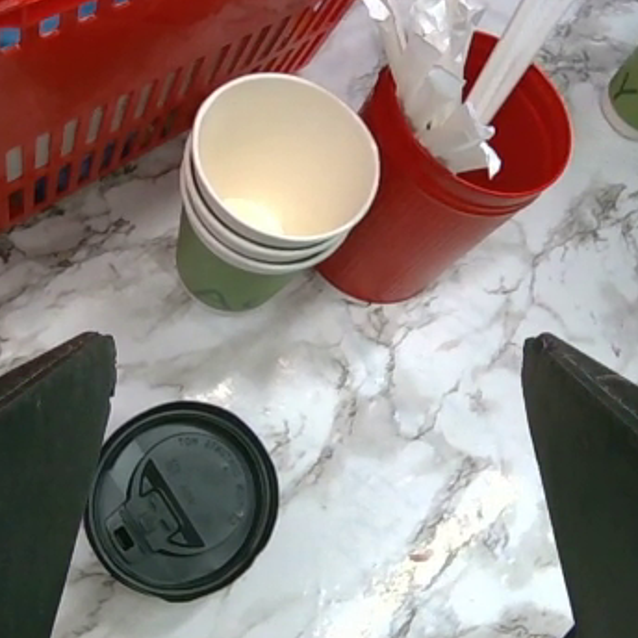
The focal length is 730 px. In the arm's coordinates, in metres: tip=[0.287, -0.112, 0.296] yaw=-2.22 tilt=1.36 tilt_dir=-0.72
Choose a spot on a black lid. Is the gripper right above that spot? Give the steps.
Black lid: pixel (182, 509)
Going straight down, the gripper lands at: (165, 513)
Offset right in the image ≈ 0.008 m
Offset up in the image ≈ 0.002 m
Image right, in the arm's axes = (cos(yaw), sin(yaw)) = (cos(-2.22), sin(-2.22)) = (-0.605, -0.797)
Image up, in the arm's axes = (-sin(yaw), cos(yaw)) = (0.797, -0.605)
Move = offset right * image right + offset up * image up = 0.008 * (-0.605, -0.797) + 0.002 * (0.797, -0.605) = (-0.003, -0.008) m
Goal = tip + move = (0.287, -0.112) + (-0.003, -0.008) = (0.284, -0.120) m
Distance to move = sqrt((-0.003)^2 + (-0.008)^2) = 0.009 m
Lined up (within 0.02 m)? 0.009 < 0.02, so yes
